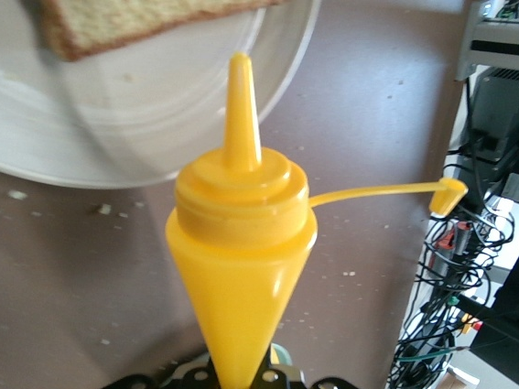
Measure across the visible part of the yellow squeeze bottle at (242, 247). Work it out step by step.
True span: about 4.2 cm
Edges: (167, 221), (302, 268)
Span in pixels = sqrt((302 - 167)^2 + (268 - 221)^2) = 143 px
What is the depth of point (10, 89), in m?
0.126
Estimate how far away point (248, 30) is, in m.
0.182
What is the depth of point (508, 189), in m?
0.618
